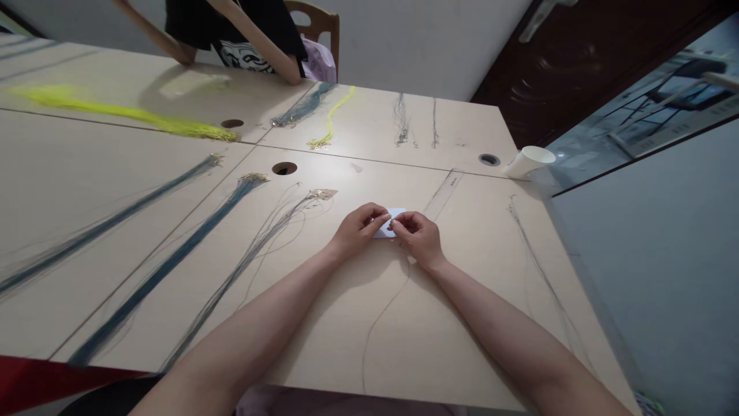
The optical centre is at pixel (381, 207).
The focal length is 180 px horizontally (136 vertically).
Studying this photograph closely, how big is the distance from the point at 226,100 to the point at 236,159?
1.045 ft

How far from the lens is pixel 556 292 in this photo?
31.2 centimetres

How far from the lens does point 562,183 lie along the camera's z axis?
1714 millimetres

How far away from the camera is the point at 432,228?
0.918 feet

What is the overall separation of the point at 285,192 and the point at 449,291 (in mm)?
373

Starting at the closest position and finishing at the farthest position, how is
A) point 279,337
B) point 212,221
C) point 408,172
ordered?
1. point 279,337
2. point 212,221
3. point 408,172

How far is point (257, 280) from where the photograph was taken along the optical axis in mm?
276

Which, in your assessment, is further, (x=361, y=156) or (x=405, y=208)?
(x=361, y=156)

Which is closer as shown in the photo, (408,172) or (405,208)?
(405,208)

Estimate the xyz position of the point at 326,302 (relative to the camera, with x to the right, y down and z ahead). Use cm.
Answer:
(-8.0, 18.3, 26.4)

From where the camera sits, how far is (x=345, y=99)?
621 mm

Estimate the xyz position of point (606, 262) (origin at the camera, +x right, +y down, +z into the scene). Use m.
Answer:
(1.597, 0.516, 1.288)

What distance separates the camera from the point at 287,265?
0.965 ft

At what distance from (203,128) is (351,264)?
0.56 metres

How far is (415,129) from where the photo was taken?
0.56 m

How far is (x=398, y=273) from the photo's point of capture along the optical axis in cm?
30.1

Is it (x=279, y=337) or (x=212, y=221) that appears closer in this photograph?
(x=279, y=337)

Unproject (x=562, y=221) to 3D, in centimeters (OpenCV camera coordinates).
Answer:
(149.4, 15.4, 150.0)

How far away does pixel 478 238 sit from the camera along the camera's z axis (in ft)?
1.17

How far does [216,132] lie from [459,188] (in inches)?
24.32

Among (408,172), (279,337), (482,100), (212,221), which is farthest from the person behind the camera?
(482,100)

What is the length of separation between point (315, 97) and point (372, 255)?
0.69 meters

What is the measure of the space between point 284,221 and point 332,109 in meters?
0.51
